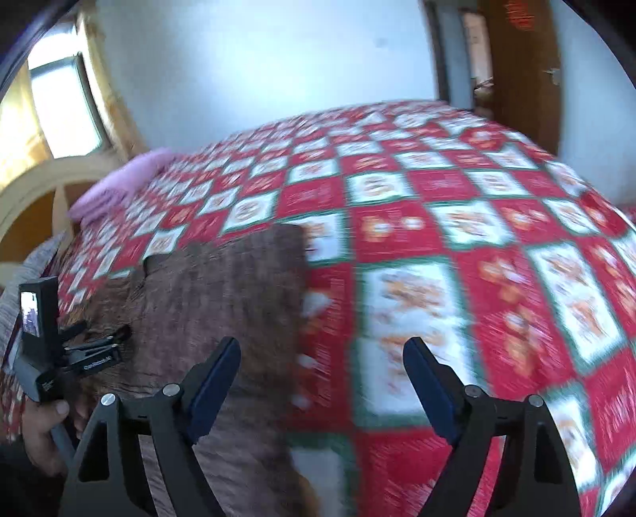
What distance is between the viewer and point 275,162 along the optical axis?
499 mm

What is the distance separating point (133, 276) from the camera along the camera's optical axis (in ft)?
1.05

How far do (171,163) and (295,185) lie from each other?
1134 millimetres

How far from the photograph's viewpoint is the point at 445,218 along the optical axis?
24.9cm

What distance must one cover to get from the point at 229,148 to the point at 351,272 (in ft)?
2.73

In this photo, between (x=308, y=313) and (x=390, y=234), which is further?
(x=390, y=234)

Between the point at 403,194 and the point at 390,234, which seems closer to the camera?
the point at 390,234

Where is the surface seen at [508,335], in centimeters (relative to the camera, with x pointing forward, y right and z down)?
(14.0, 14.3, 4.7)

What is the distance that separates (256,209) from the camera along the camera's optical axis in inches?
13.75

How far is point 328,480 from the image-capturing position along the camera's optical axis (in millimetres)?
106

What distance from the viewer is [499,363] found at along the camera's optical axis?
0.423ft

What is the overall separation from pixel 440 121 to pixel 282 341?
26.13 inches

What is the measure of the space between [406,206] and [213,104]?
201.4cm

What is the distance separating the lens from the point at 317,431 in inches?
5.19

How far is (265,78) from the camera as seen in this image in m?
1.42

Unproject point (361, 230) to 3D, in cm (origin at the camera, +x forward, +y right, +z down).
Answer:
(26.3, 4.6, -4.8)

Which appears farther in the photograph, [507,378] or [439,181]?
[439,181]

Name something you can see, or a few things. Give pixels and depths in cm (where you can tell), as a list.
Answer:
- cream curved headboard [52, 179]
- folded pink cloth [119, 183]: 73.2 cm
